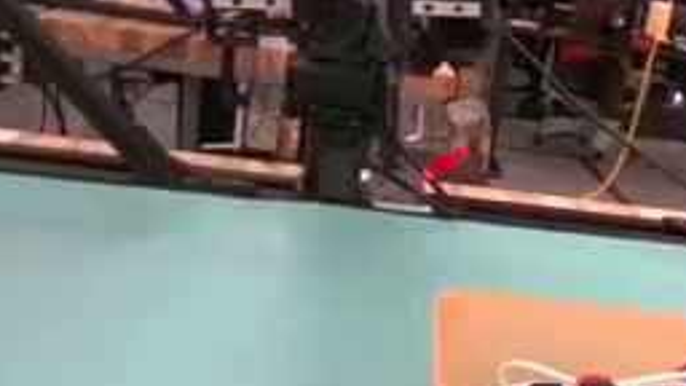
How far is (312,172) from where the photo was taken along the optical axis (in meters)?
0.86

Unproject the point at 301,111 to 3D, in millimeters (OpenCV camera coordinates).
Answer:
(-32, -70, 803)

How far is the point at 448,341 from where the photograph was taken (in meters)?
0.47

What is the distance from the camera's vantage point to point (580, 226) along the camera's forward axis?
0.91m

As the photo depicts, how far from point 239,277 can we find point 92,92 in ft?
0.98

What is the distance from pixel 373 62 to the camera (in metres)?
0.74

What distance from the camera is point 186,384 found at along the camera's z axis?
0.53 m

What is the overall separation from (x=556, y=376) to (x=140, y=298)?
1.029 feet

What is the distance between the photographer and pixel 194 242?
75.9cm

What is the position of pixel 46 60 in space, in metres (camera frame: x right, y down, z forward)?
(-0.264, -0.118, 0.889)

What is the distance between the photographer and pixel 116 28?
2.59 meters

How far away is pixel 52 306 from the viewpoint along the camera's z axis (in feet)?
2.03

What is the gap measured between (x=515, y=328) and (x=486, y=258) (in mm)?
304

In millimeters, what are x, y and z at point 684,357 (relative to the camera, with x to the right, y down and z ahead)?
(190, 91, 463)

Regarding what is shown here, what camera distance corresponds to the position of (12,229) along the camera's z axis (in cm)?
75.5
